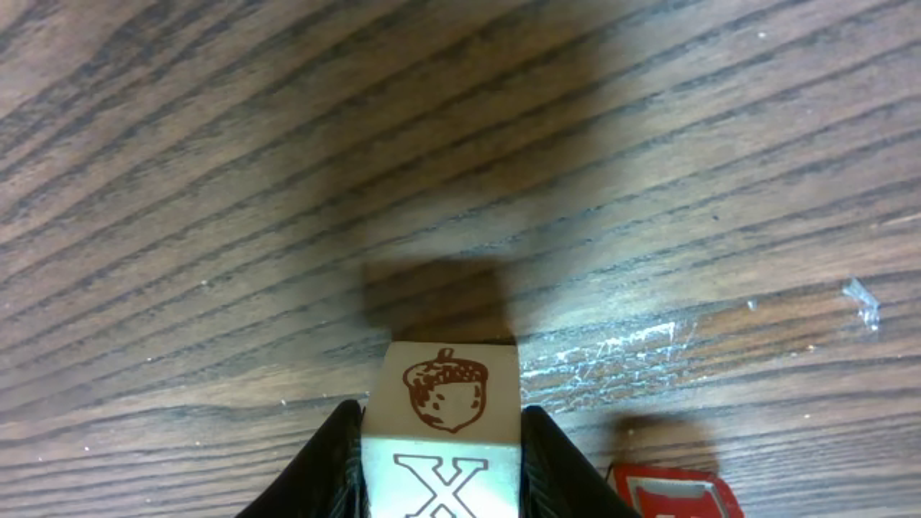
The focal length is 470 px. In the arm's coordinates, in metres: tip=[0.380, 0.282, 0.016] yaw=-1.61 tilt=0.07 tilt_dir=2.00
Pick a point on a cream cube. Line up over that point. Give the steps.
Cream cube: pixel (442, 415)
Spot straight below the gripper: (455, 428)
Offset right in the image ≈ -0.002 m
Offset up in the image ≈ 0.005 m
Image right, in the arm's axes = (cos(yaw), sin(yaw)) = (cos(-1.61), sin(-1.61)) = (-0.039, -0.999)
Image up, in the arm's axes = (-sin(yaw), cos(yaw)) = (0.999, -0.039)
Move = offset right × image right + offset up × image up = -0.002 × (-0.039, -0.999) + 0.005 × (0.999, -0.039) = (0.005, 0.002) m
Goal = tip + move = (0.380, 0.282) + (0.005, 0.002) = (0.385, 0.284) m
Distance to move = √(0.005² + 0.002²) = 0.005 m
Lined up to begin with (within 0.02 m)? 0.005 < 0.02, so yes
